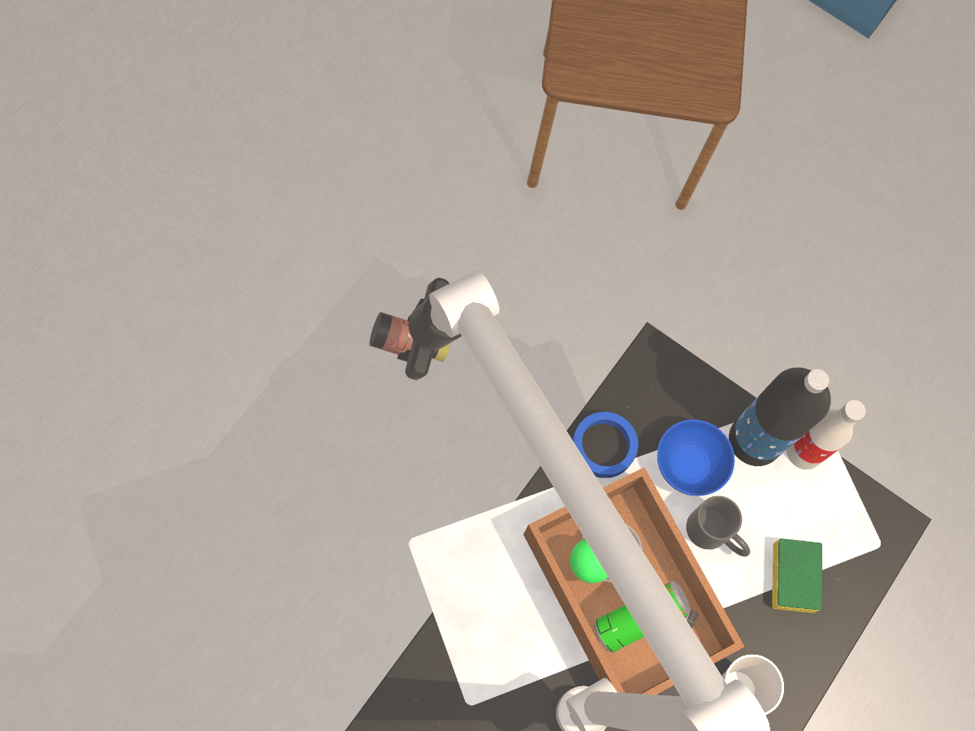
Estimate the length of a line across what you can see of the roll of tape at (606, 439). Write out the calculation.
Actual span ≈ 10.0 cm
Edge pixels: (591, 415), (625, 469)
Span in pixels = sqrt((625 - 591)^2 + (469 - 415)^2) = 64 px
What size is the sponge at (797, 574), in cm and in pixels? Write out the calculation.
Actual span ≈ 10.7 cm
Edge pixels: (796, 610), (798, 540)
Span in pixels = sqrt((798 - 796)^2 + (610 - 540)^2) = 70 px
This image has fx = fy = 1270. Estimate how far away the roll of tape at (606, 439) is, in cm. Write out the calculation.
Depth = focal length * actual span / span in pixels = 1270 * 10.0 / 64 = 198.4 cm
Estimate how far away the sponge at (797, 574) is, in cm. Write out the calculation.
Depth = focal length * actual span / span in pixels = 1270 * 10.7 / 70 = 194.1 cm
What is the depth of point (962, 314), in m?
3.177
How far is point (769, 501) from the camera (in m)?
2.003
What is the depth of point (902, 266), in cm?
320.7
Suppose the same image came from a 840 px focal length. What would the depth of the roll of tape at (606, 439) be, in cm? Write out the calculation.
Depth = focal length * actual span / span in pixels = 840 * 10.0 / 64 = 131.2 cm
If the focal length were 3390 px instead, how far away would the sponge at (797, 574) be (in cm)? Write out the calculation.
Depth = focal length * actual span / span in pixels = 3390 * 10.7 / 70 = 518.2 cm
